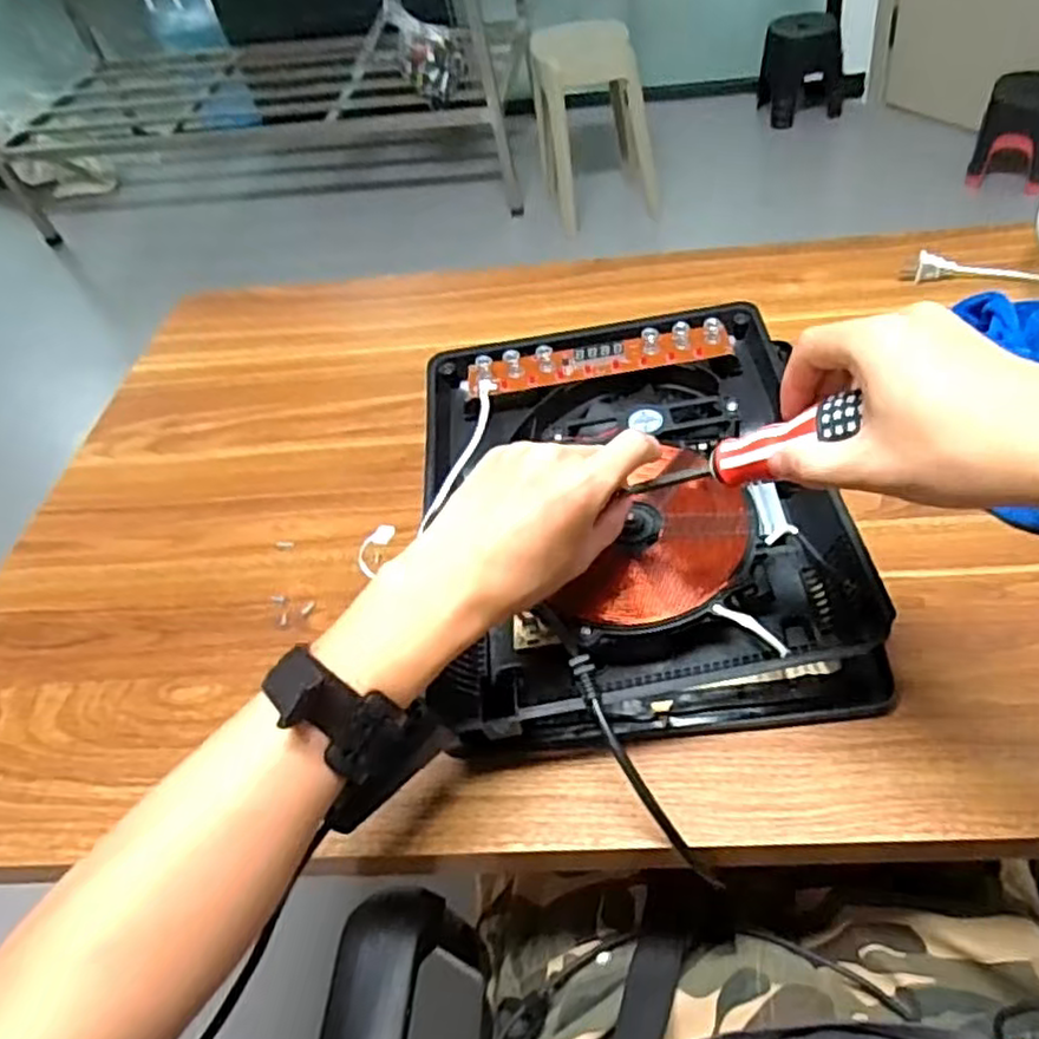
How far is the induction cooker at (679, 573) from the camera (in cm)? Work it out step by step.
Edge pixels: (426, 692), (896, 689)
Actual size ≈ 32.8 cm
Size in pixels = √((896 − 426)² + (692 − 689)²) = 470 px
Focal length ≈ 790 px
Distance from the camera = focal length × actual size ÷ size in pixels = 790 × 32.8 ÷ 470 = 55.1 cm
